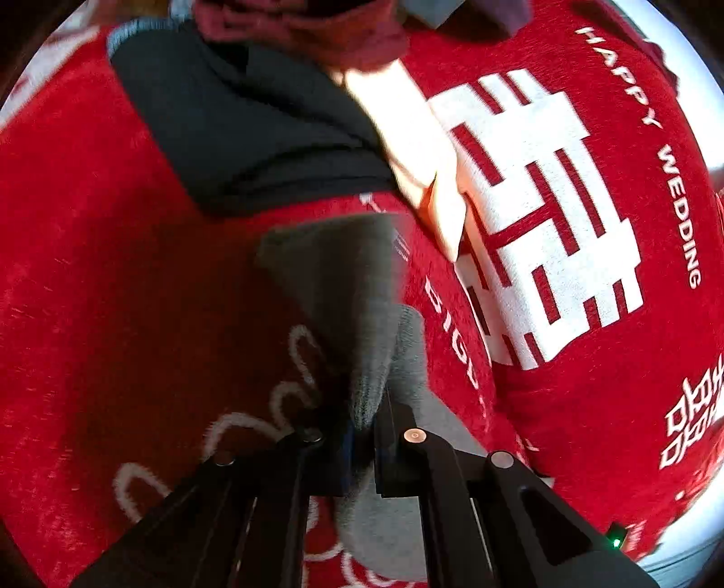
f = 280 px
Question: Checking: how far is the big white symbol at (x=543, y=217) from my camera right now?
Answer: 25.1 centimeters.

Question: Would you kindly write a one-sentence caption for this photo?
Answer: A dark gripper holds a piece of grey cloth above a red fabric surface decorated with white symbols and lettering.

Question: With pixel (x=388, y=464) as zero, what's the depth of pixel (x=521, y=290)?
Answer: 20.9 centimeters.

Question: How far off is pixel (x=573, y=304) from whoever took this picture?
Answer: 27.0 centimeters.

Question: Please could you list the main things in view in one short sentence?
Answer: In view are a dark gripper, grey cloth, black cloth, a pale peach cloth, some maroon cloth and red fabric with white designs.

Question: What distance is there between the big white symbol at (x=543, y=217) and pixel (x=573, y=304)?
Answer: 11.3 centimeters.

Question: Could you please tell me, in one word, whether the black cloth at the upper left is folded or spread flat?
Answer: Folded

